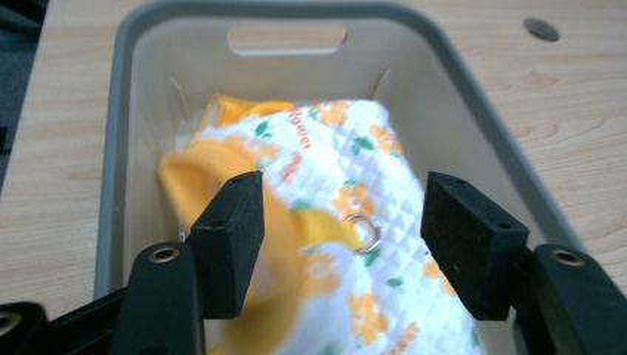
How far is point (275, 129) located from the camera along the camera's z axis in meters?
0.211

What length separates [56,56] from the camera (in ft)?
0.857

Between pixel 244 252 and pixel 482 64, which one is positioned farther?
pixel 482 64

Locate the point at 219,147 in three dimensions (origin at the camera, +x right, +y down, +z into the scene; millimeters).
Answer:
(-51, -17, 173)

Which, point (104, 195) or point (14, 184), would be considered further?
point (14, 184)

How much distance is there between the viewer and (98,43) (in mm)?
276

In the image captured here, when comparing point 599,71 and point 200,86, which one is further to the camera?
point 599,71

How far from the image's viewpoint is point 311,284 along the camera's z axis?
14.7 centimetres

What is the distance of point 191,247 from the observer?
71mm

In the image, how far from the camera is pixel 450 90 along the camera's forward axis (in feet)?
0.673

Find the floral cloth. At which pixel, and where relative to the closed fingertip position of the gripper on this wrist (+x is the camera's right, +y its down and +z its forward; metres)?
[348, 161], offset (0.013, -0.018, 0.099)

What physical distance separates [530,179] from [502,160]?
1.8 cm

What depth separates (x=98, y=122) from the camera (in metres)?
0.240

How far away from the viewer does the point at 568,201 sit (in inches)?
10.70

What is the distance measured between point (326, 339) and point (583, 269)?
118 mm

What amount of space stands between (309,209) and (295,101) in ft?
0.382

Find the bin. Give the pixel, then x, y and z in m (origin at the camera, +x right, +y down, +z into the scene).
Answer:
[133, 95], at (-0.090, -0.041, 0.160)

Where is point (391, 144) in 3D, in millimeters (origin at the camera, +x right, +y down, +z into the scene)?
(51, -22, 213)

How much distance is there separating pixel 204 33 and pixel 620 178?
0.376 meters
